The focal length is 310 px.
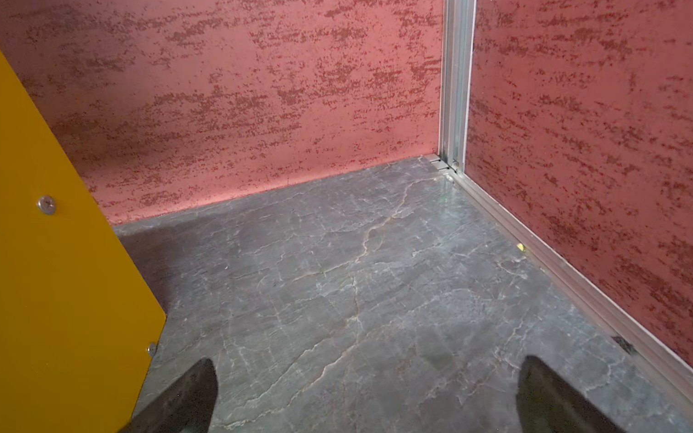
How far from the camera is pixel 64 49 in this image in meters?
0.352

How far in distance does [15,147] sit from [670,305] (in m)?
0.462

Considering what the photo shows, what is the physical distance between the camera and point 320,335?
0.262 metres

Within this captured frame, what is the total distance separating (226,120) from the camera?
42.6 centimetres

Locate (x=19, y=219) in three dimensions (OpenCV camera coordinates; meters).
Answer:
(-0.179, 0.001, 0.179)

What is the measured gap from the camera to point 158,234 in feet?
1.387

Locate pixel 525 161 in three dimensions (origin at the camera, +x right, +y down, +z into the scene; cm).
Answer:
(21.5, -6.2, 35.6)

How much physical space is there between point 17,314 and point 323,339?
181 mm

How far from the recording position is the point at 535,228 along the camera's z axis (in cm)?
35.6

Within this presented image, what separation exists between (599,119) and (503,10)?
16.5 centimetres

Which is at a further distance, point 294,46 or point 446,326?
point 294,46

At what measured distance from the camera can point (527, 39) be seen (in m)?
0.313

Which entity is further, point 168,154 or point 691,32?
point 168,154

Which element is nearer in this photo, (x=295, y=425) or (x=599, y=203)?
(x=295, y=425)

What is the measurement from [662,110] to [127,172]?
1.879 ft

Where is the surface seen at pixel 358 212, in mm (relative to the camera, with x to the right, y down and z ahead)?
(17, -6, 390)

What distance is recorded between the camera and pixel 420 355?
0.233 metres

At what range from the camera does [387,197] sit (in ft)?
1.335

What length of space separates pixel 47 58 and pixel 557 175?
571 millimetres

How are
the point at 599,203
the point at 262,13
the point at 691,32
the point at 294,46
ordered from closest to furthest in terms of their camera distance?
the point at 691,32, the point at 599,203, the point at 262,13, the point at 294,46

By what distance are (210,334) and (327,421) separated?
13.1 centimetres

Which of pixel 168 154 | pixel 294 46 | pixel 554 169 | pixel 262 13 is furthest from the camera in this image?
pixel 168 154

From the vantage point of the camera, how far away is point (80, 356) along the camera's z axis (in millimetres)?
203
